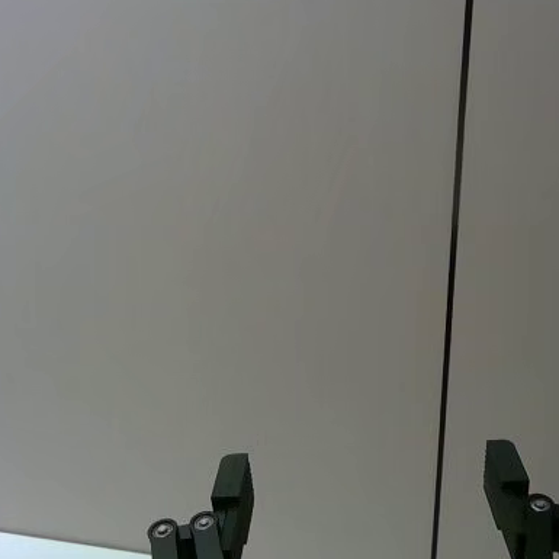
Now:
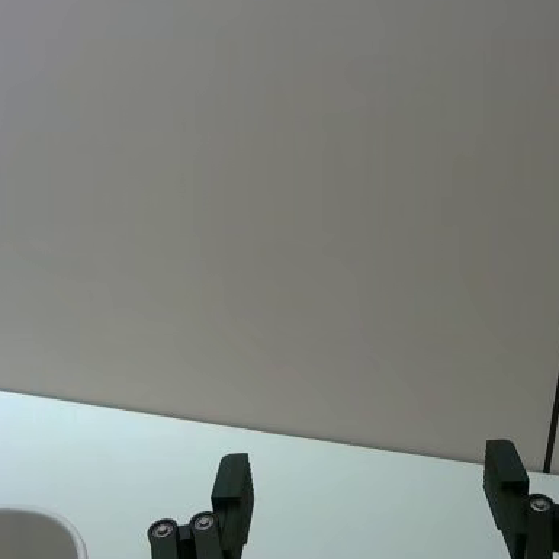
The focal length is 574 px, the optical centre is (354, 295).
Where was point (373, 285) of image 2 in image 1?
[270, 440]
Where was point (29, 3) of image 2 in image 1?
out of view
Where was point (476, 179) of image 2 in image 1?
[350, 360]
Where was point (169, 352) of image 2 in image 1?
[93, 489]
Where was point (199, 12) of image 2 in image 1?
[101, 216]
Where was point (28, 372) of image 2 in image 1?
out of view
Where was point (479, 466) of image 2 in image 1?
out of view
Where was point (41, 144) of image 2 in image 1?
out of view
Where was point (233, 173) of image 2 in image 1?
[140, 346]
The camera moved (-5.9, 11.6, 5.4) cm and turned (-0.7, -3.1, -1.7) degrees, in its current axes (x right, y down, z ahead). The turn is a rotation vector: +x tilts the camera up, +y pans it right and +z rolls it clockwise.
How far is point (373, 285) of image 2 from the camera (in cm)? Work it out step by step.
In image 1: (270, 440)
Lens distortion: small
With the camera's turn undone = (270, 440) rotated by (0.7, 3.1, 1.7) degrees = (298, 430)
Parallax in y = 430 − 285 = 145 px
Pixels from centre = 430 − 295 = 135 px
Depth = (focal length × move down − pixels from centre × move ahead) ÷ parallax = (574 × 11.6 − 135 × 5.4) ÷ 145 = (6658.4 − 729) ÷ 145 = 5929.4 ÷ 145 = 40.9 cm
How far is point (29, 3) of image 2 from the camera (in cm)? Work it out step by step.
In image 1: out of view, so can't triangulate
Estimated depth ≈ 39.6 cm
